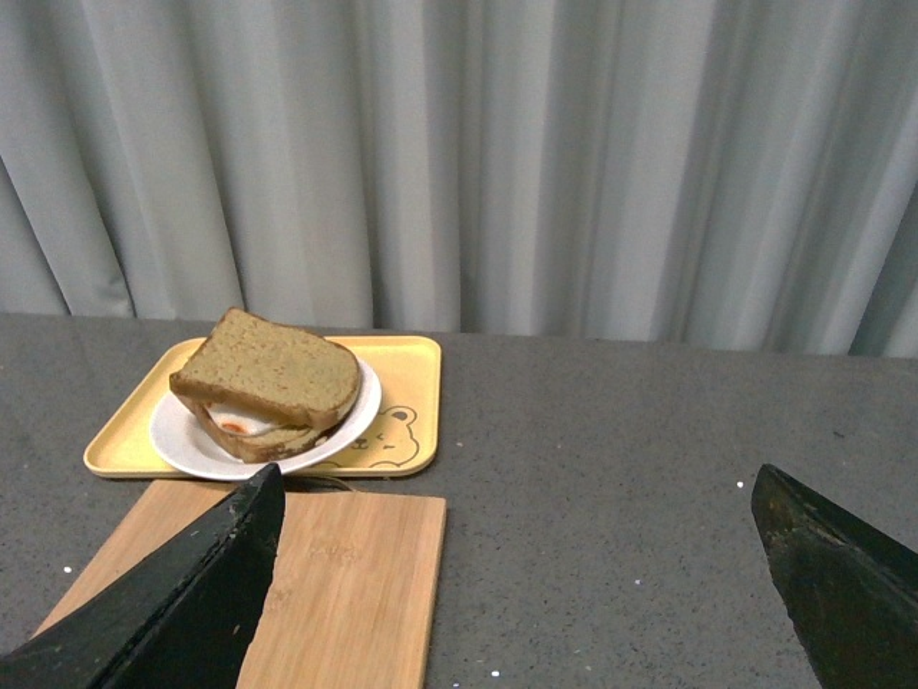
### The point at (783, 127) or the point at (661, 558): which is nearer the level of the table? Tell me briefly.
It's the point at (661, 558).

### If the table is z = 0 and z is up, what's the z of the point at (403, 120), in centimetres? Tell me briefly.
It's 24.9 cm up.

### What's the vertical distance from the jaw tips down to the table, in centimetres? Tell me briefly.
The tips are 27.2 cm up.

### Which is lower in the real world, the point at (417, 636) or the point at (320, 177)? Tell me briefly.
It's the point at (417, 636).

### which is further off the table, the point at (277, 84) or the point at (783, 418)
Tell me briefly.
The point at (277, 84) is higher.

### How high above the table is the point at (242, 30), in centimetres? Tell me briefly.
Its height is 33.3 cm.

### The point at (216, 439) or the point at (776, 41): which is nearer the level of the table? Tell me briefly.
The point at (216, 439) is lower.

